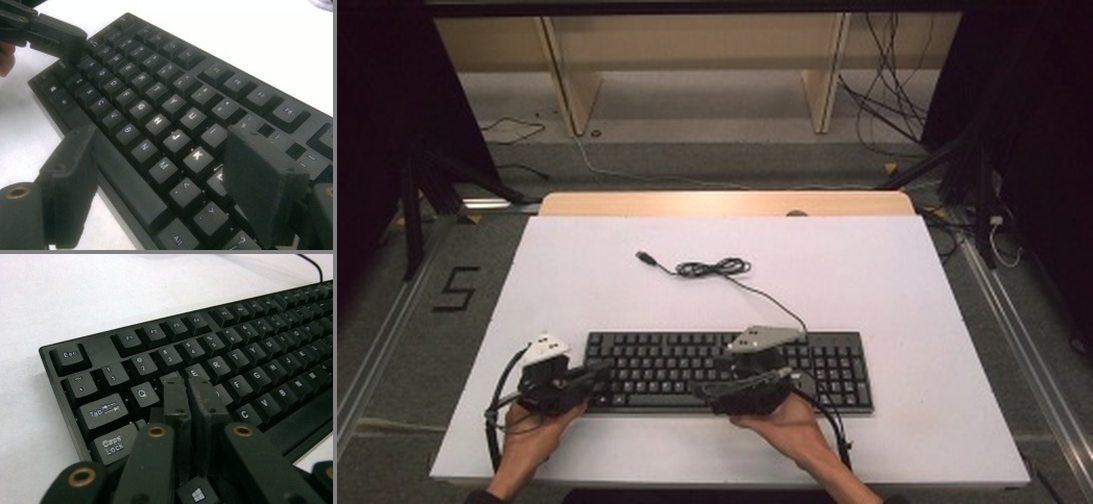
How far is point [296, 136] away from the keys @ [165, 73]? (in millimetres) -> 99 millimeters
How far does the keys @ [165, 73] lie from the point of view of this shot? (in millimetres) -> 201 millimeters
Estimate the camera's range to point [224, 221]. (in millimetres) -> 132 millimeters
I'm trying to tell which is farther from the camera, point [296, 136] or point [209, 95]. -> point [209, 95]
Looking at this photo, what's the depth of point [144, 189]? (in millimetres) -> 150 millimeters
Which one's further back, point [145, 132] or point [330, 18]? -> point [330, 18]
